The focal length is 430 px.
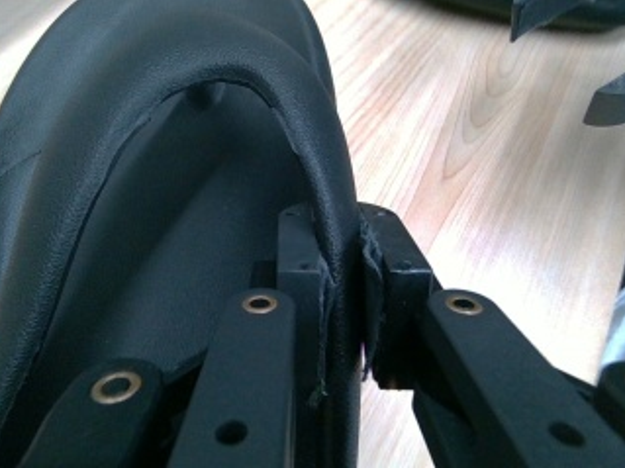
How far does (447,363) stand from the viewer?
66 mm

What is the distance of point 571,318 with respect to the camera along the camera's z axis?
24.0 centimetres

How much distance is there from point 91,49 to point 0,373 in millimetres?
116

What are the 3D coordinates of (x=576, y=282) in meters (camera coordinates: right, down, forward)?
(0.151, 0.028, 0.250)

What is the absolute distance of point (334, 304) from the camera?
0.278 feet

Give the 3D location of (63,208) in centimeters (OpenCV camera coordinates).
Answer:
(-4.6, -0.5, 7.6)

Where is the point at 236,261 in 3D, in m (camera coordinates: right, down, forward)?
(-0.021, 0.007, 0.115)

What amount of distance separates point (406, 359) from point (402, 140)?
0.173m

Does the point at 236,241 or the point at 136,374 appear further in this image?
the point at 236,241

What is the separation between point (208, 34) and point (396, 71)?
0.587 ft

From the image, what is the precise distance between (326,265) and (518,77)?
26.5cm

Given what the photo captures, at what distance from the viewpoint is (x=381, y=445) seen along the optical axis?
17.9 centimetres

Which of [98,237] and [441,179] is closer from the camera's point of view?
[98,237]

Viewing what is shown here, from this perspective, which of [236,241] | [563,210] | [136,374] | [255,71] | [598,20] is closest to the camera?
[136,374]

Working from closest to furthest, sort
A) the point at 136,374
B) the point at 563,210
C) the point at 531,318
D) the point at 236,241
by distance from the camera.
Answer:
the point at 136,374 → the point at 236,241 → the point at 531,318 → the point at 563,210

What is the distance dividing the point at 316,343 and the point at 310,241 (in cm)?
2.0

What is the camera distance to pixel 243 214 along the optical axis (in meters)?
0.119

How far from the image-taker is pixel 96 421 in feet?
0.170

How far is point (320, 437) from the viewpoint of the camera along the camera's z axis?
89 millimetres

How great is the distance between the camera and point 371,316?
84 mm

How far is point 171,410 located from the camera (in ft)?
0.201

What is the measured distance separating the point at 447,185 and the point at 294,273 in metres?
0.179

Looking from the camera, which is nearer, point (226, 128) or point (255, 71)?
point (255, 71)
